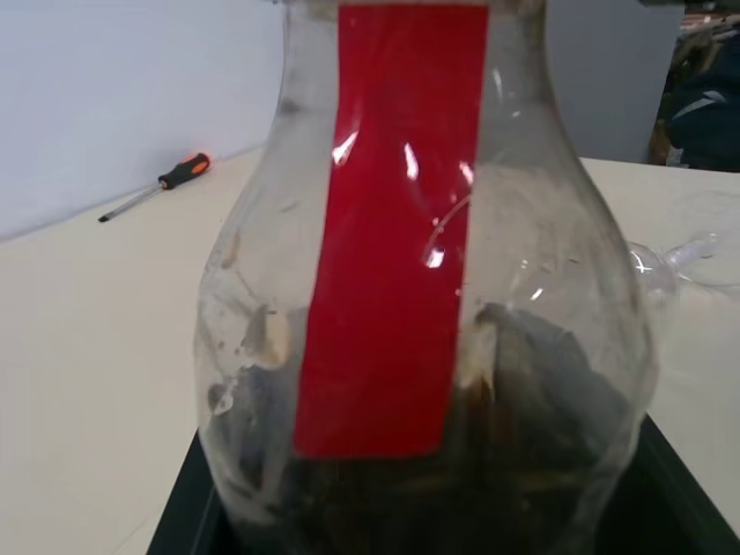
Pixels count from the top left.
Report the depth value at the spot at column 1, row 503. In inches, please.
~8.6 in
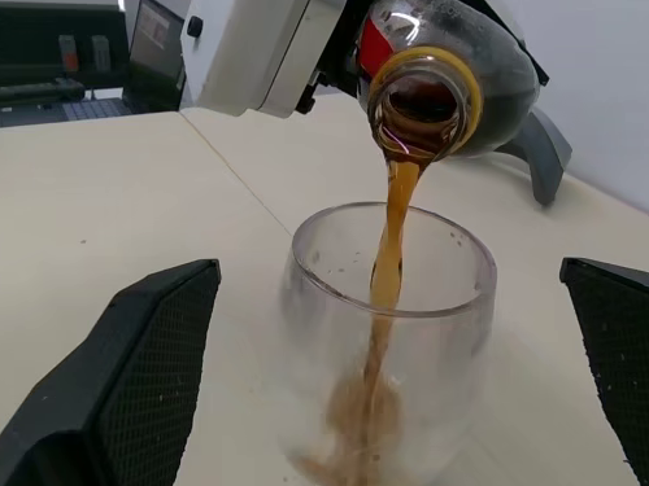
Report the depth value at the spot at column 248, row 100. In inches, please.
~5.9 in
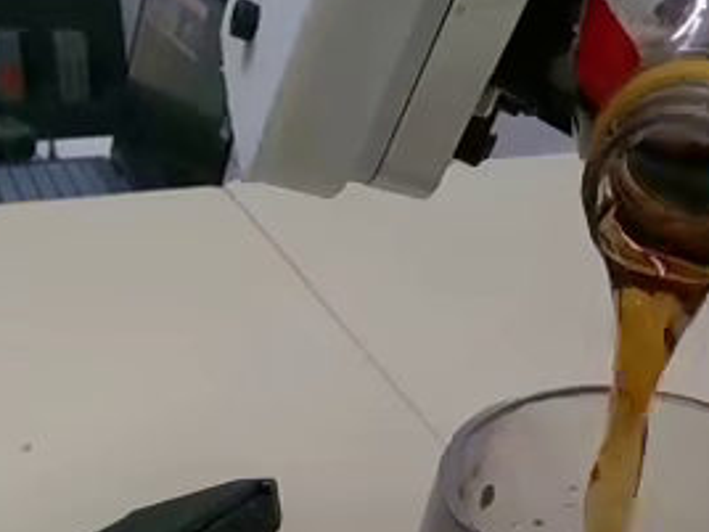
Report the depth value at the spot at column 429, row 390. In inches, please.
~19.7 in
